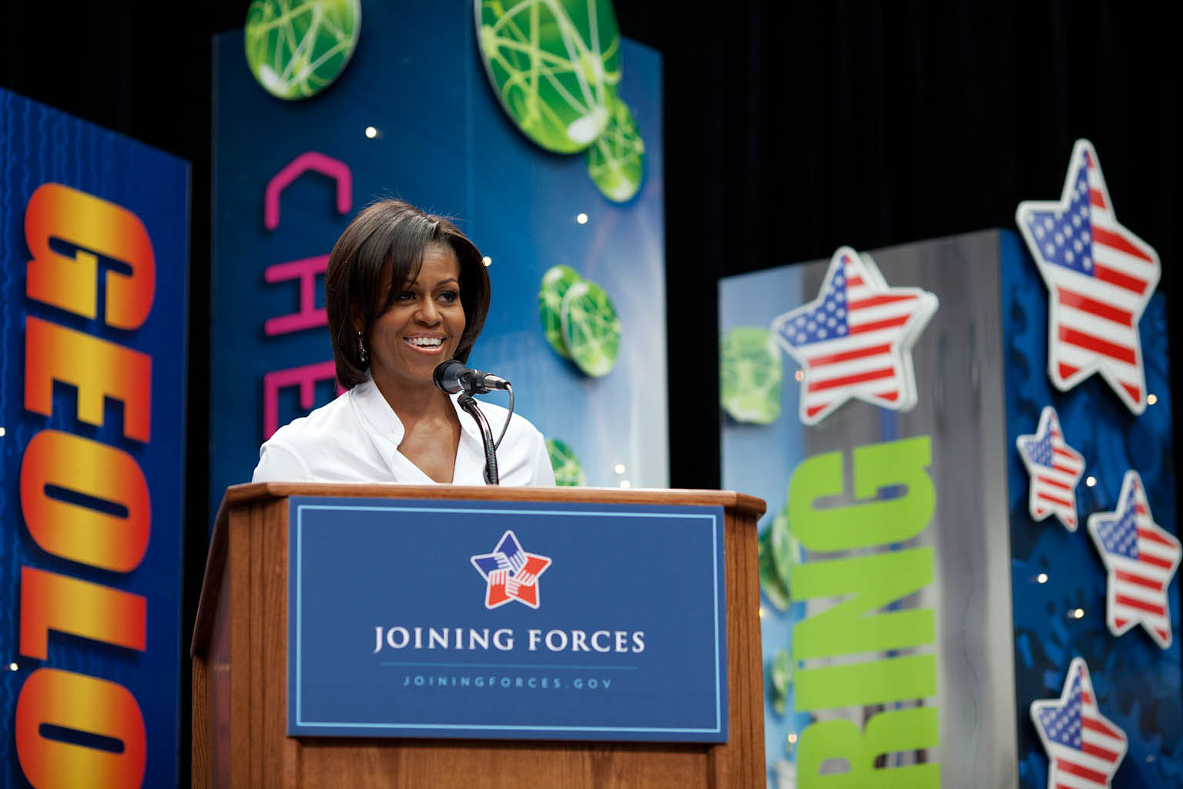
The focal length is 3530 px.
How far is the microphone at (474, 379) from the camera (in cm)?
451.2
